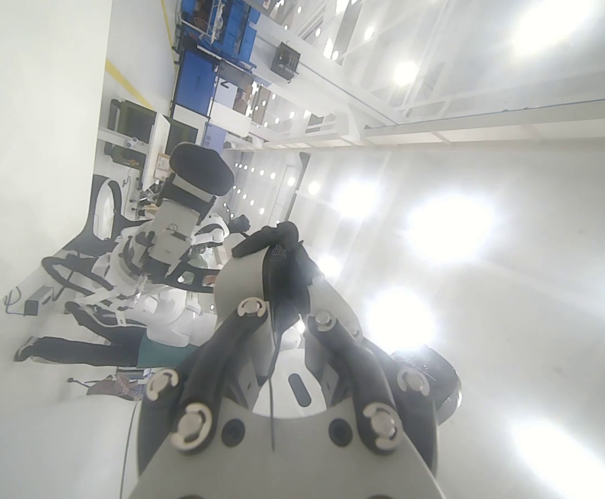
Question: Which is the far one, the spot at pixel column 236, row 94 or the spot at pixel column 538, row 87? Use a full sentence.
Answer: Comparing how far the spot at pixel column 236, row 94 and the spot at pixel column 538, row 87 are from the camera, the farther is the spot at pixel column 236, row 94.

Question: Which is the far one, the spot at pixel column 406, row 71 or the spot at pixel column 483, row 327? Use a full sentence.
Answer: Comparing how far the spot at pixel column 406, row 71 and the spot at pixel column 483, row 327 are from the camera, the farther is the spot at pixel column 406, row 71.

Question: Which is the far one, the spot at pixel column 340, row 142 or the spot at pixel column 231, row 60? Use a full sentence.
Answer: Comparing how far the spot at pixel column 340, row 142 and the spot at pixel column 231, row 60 are from the camera, the farther is the spot at pixel column 340, row 142.

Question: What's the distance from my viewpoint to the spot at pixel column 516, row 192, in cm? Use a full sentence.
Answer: The distance from the camera to the spot at pixel column 516, row 192 is 322 cm.

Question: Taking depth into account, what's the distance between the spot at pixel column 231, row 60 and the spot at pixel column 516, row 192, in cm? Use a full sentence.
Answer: The straight-line distance between the spot at pixel column 231, row 60 and the spot at pixel column 516, row 192 is 518 cm.

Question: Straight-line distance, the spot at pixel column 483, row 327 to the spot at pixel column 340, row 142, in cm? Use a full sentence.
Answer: The direct distance between the spot at pixel column 483, row 327 and the spot at pixel column 340, row 142 works out to 436 cm.

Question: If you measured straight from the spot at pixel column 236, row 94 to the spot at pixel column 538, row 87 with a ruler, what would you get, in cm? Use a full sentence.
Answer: The distance of the spot at pixel column 236, row 94 from the spot at pixel column 538, row 87 is about 512 cm.

